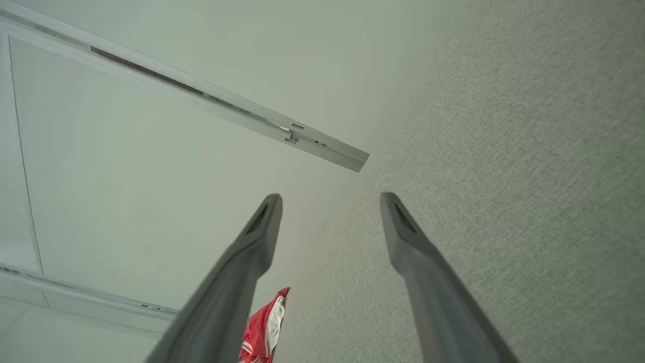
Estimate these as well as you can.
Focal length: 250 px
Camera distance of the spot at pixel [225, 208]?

0.876 m

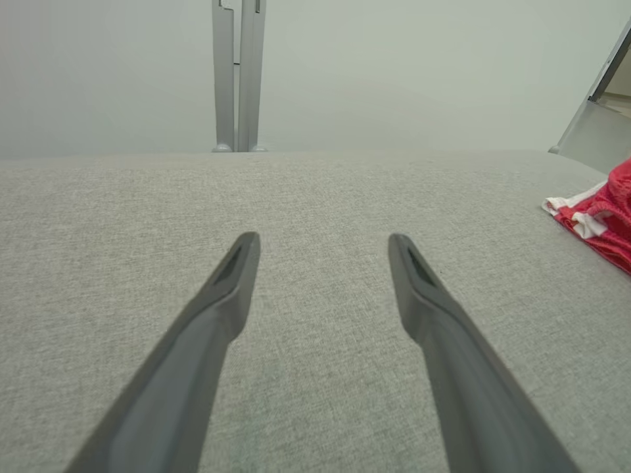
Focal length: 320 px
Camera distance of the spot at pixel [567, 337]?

0.186 m

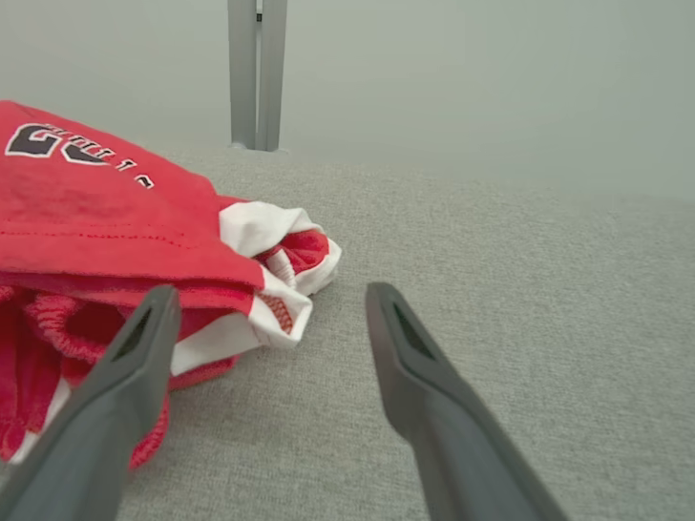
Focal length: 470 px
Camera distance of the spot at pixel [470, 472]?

0.070 m

